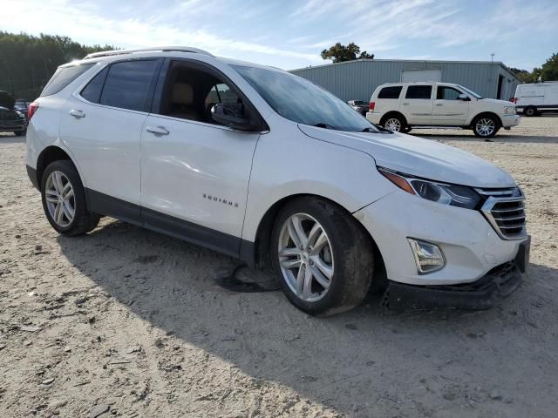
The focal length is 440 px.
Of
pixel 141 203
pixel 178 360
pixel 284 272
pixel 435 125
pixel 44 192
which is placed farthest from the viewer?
pixel 435 125

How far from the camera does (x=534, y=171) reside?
860 centimetres

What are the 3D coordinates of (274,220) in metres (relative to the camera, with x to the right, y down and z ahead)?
(-0.03, 0.08, 3.15)

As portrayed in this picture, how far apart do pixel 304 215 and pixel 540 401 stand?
5.36 ft

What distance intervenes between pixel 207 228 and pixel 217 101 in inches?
46.5

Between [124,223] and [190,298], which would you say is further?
[124,223]

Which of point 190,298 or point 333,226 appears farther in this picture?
point 190,298

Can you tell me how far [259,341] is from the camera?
109 inches

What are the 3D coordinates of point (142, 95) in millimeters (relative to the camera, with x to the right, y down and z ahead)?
(-1200, -1001, 3885)

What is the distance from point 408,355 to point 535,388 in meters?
0.66

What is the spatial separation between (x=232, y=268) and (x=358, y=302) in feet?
4.53

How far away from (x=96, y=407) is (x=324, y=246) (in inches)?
62.9

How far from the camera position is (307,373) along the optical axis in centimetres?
245

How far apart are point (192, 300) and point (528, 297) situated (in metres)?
2.55

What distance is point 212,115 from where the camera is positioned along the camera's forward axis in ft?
10.4

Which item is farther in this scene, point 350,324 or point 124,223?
point 124,223

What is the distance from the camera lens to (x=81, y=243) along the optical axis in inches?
176

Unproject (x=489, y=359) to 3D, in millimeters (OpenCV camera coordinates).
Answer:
(1235, 882, 2590)

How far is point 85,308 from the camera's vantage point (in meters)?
3.12

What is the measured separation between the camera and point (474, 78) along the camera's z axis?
36.4 m

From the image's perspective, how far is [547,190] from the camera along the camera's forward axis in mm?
6926

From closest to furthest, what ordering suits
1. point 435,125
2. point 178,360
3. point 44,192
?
point 178,360 → point 44,192 → point 435,125

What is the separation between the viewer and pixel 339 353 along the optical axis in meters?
2.63
